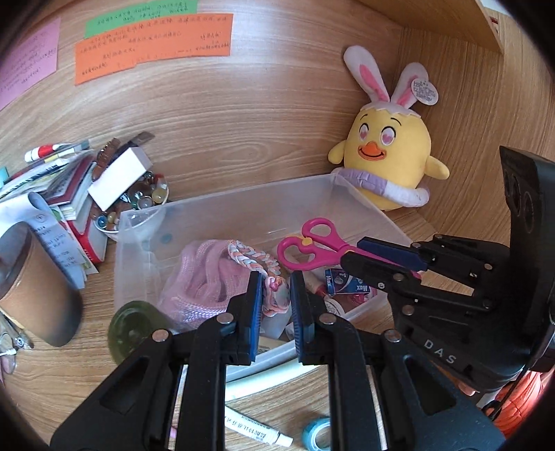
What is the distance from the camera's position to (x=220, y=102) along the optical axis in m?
0.243

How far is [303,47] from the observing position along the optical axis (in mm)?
226

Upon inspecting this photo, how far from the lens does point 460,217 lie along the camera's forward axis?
0.865ft

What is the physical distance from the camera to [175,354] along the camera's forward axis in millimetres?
63

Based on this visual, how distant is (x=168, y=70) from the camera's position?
0.183 metres

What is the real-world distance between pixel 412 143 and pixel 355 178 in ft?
0.337

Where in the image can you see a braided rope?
(253, 258)

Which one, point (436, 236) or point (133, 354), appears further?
point (436, 236)

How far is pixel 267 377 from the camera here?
0.137 meters

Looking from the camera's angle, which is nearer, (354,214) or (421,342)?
(421,342)

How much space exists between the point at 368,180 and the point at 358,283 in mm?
145

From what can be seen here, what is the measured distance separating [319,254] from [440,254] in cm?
9.9

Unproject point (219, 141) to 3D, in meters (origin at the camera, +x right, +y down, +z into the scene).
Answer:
(-0.082, -0.118, 0.279)

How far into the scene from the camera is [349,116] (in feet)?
1.112

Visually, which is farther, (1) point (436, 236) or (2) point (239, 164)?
(2) point (239, 164)

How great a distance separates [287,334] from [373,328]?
9.5cm

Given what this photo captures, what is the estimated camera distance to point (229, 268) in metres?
0.180

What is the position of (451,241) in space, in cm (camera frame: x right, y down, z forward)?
(13.7, 1.3, 12.8)
